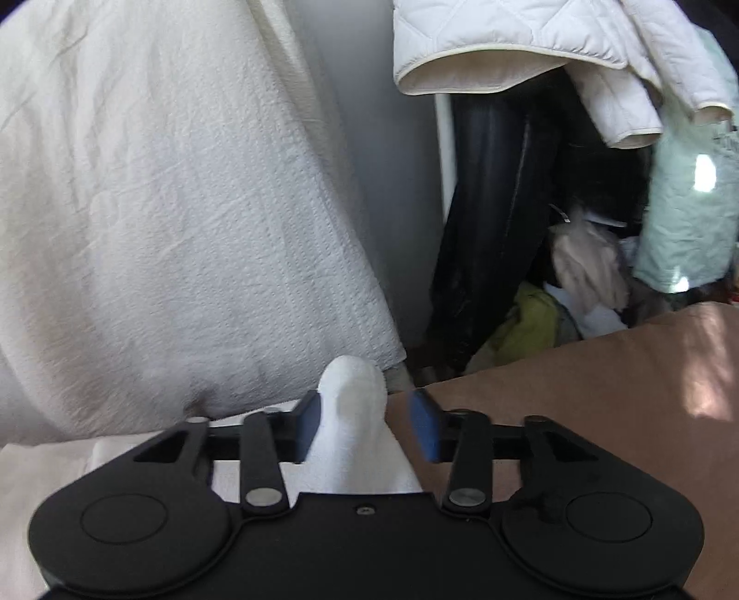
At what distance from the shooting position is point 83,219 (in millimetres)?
296

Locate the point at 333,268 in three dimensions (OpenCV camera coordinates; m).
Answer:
(-0.036, -0.056, 0.401)

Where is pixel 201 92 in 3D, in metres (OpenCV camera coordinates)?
(-0.166, -0.229, 0.278)

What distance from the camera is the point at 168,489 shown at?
0.178ft

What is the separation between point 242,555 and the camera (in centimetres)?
4.3

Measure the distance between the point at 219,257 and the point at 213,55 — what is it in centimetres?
22.5

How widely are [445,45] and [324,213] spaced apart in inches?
8.71

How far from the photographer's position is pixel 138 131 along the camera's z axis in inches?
10.87

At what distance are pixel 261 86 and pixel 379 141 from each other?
20.9cm

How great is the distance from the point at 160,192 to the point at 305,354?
25.1 centimetres

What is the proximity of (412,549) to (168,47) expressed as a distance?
0.43m

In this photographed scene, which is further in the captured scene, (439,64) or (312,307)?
(312,307)

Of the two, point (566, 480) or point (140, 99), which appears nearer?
point (566, 480)

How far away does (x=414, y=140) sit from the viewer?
46.1 centimetres

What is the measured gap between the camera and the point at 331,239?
39.1 centimetres

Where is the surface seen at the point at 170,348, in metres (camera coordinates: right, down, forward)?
(-0.236, 0.038, 0.382)

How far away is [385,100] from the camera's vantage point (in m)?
0.43

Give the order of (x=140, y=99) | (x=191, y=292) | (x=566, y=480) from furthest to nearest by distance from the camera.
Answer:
(x=191, y=292) > (x=140, y=99) > (x=566, y=480)

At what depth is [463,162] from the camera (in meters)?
0.41

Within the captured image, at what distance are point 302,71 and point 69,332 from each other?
439 millimetres

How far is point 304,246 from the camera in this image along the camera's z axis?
1.254 ft

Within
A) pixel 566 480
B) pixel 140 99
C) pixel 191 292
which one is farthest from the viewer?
pixel 191 292
